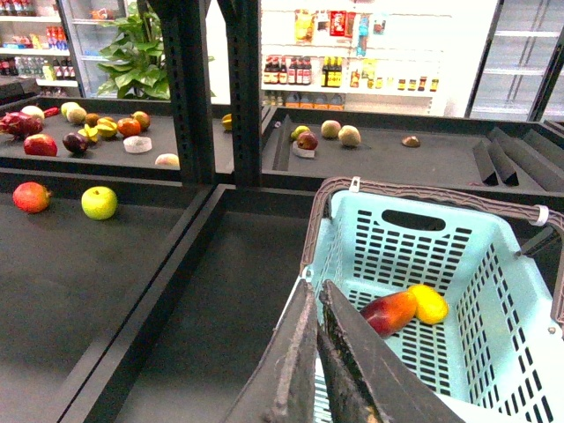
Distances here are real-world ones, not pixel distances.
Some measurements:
d(the point at (x=424, y=359), the point at (x=174, y=303)):
44 centimeters
camera-to-point at (x=177, y=50) distance:
78 centimeters
Distance (the point at (x=246, y=113), the point at (x=194, y=41)):
19 centimeters
dist the point at (x=208, y=162) to the point at (x=149, y=324):
50 centimeters
